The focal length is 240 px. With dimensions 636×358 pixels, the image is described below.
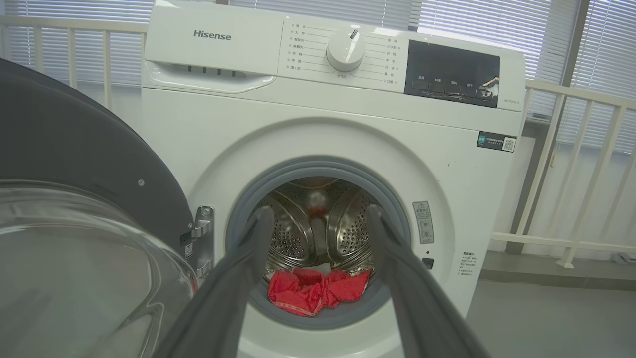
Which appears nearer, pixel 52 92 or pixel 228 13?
pixel 52 92

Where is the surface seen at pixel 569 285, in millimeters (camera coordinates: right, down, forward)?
(1454, 542, 1324)

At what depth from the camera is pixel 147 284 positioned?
10.57 inches

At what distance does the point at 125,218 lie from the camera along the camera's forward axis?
249 mm

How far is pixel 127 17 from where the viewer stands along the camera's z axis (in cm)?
111.9

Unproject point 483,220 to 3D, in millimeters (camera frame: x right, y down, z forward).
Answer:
(283, 50, 409)

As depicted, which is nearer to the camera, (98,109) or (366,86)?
(98,109)

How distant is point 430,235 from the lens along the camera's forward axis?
43.1 cm

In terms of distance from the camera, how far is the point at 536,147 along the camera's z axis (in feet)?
4.548

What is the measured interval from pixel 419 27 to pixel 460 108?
3.638ft

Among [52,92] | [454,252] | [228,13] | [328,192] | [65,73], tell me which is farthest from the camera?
[65,73]

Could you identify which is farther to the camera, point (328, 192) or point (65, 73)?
point (65, 73)

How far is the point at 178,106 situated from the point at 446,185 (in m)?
0.439

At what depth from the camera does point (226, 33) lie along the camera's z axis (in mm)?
345

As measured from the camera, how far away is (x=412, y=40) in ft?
1.169

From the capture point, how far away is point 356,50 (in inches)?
13.29

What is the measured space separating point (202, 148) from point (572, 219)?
2.051 metres

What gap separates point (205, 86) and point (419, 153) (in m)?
0.343

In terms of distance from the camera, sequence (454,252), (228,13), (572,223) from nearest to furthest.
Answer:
(228,13) → (454,252) → (572,223)

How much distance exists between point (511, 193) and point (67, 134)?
186.9cm

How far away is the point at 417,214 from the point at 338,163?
166mm

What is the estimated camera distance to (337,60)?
33.9 centimetres

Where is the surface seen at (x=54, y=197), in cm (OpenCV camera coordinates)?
(-22.0, 0.4, 18.9)
